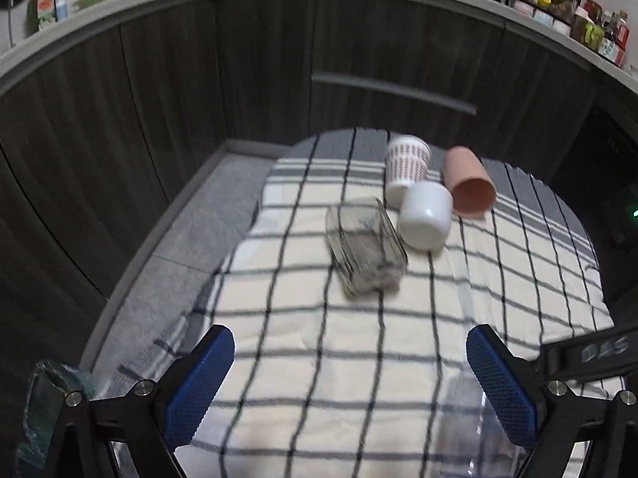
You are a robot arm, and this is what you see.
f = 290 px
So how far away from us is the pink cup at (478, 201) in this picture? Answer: approx. 413 mm
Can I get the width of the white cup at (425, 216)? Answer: approx. 65 mm
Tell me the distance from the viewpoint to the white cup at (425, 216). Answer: approx. 330 mm
